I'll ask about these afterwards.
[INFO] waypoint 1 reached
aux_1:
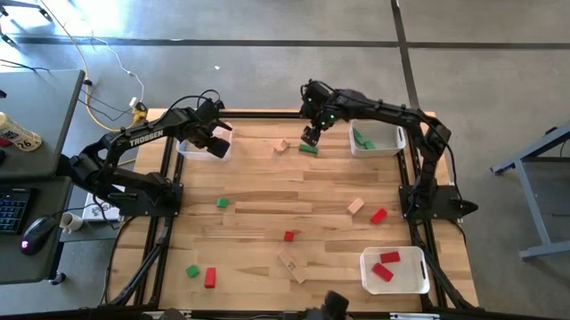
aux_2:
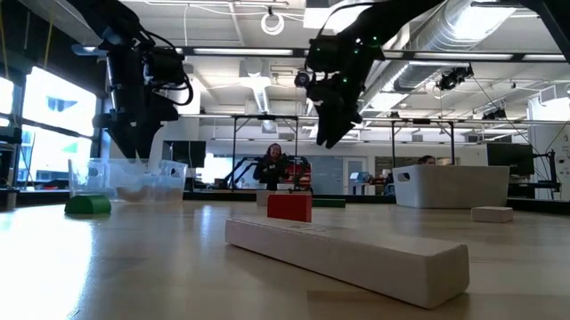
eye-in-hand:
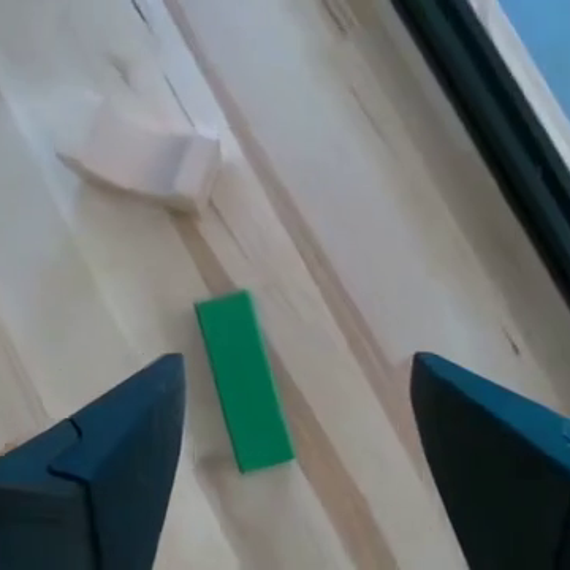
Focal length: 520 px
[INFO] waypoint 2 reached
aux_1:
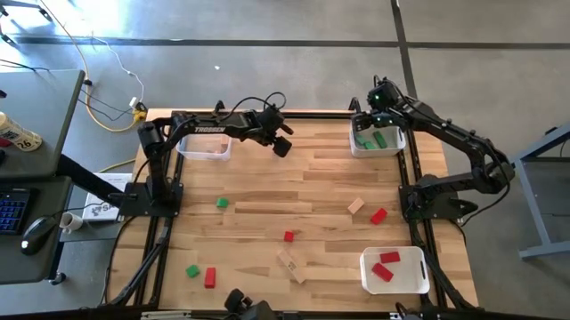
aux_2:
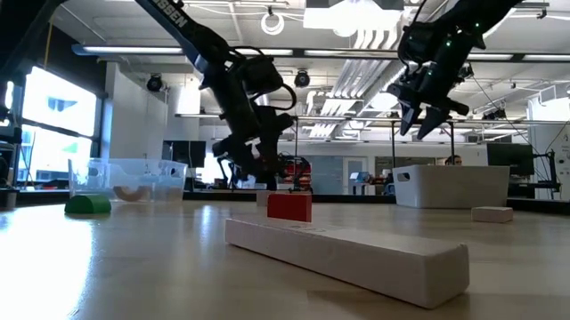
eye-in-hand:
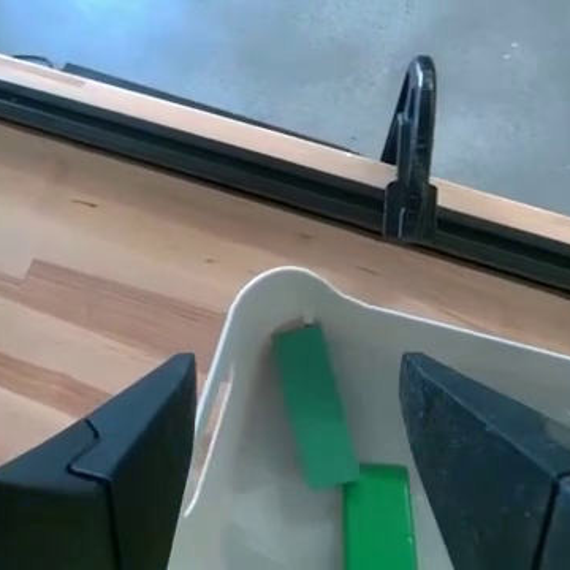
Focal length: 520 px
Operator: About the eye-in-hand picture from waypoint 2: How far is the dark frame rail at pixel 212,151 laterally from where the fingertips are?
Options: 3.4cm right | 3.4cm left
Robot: 3.4cm left
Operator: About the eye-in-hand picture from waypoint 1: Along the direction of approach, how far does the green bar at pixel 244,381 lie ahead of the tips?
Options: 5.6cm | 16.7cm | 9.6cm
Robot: 9.6cm
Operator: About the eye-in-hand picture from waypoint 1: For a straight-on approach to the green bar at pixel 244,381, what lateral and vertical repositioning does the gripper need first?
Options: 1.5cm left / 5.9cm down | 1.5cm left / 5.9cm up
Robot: 1.5cm left / 5.9cm down
